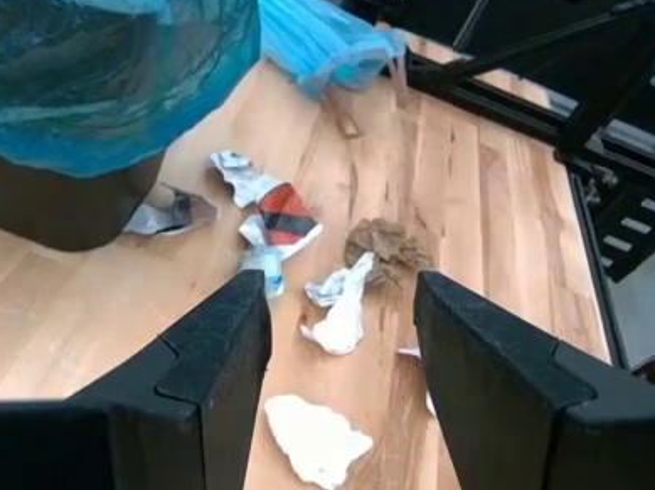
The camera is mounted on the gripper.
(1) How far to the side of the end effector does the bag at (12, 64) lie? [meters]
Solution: Left 0.156 meters
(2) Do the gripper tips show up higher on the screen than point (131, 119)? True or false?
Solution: False
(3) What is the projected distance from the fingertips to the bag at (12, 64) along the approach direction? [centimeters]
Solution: 18.9 centimeters
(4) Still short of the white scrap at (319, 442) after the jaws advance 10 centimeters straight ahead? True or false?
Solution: True
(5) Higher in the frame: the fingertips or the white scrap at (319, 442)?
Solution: The fingertips
